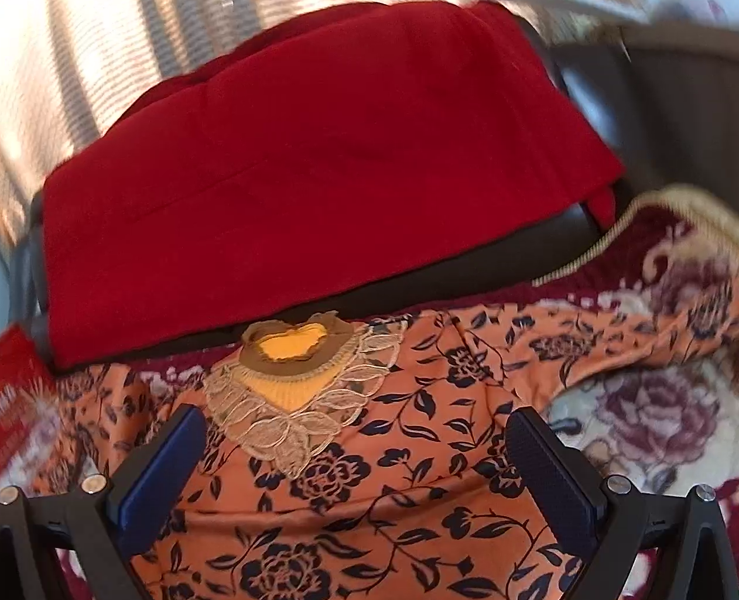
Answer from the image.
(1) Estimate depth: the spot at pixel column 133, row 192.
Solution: 393 mm
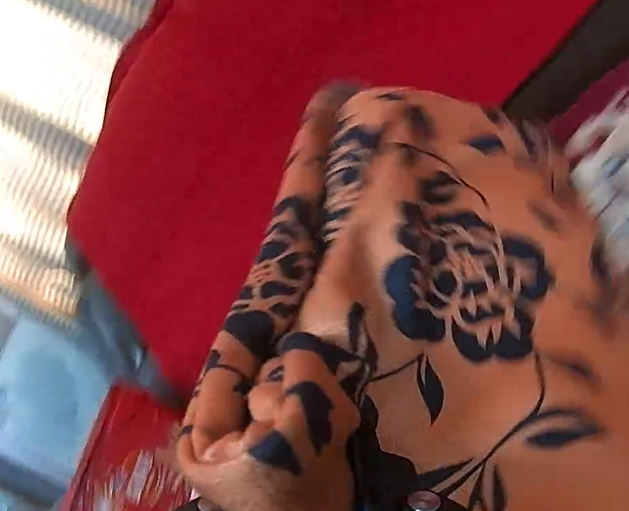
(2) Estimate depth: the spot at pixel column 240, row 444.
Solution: 69 mm
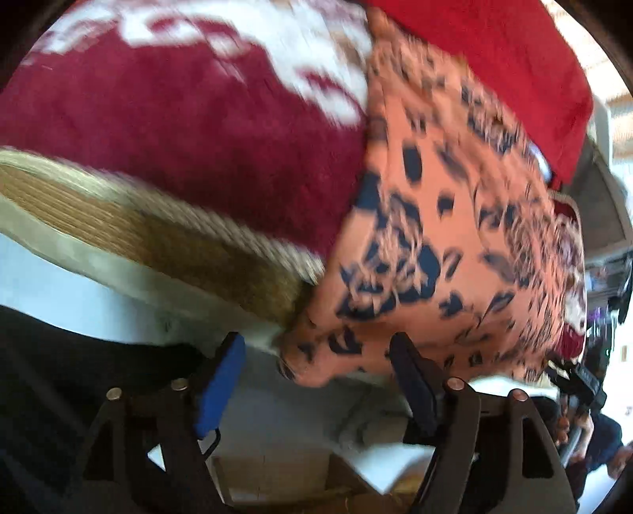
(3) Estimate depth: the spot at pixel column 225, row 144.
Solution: 90 mm
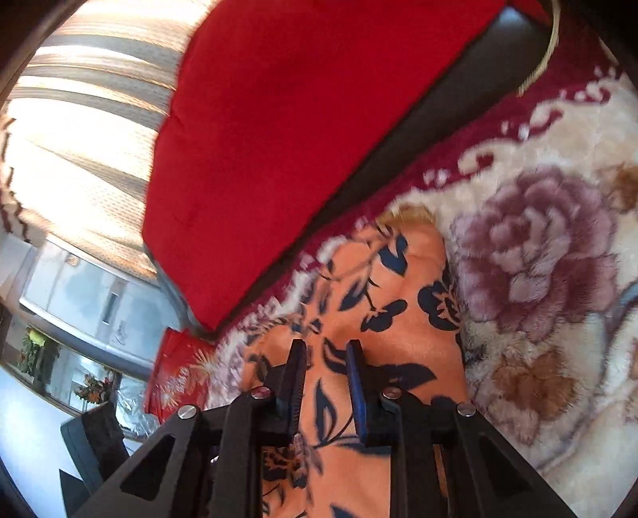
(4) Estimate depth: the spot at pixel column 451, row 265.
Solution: 175 mm
